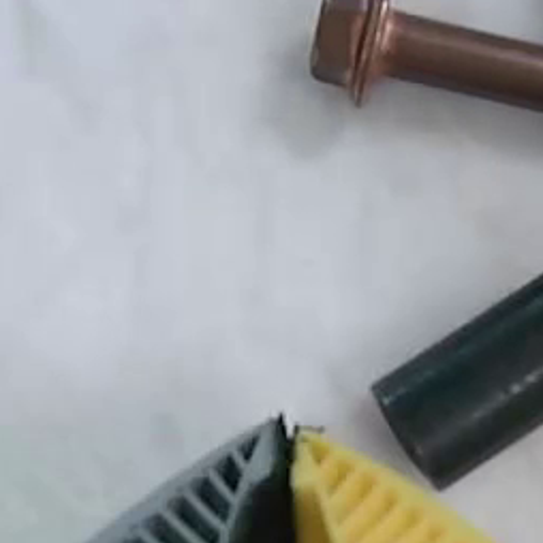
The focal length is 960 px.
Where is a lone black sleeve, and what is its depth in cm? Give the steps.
Position in the image: (503, 375)
Opposite edges: (473, 320), (541, 424)
Apparent size = sqrt((541 - 473)**2 + (424 - 320)**2) = 124 px
Actual size ~ 1.8 cm
Depth = focal length * actual size / apparent size = 960 * 1.8 / 124 = 13.9 cm
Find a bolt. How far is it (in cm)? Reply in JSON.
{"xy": [529, 69], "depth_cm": 14.7}
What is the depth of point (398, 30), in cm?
14.8
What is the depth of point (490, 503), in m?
0.149
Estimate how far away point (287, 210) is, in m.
0.158
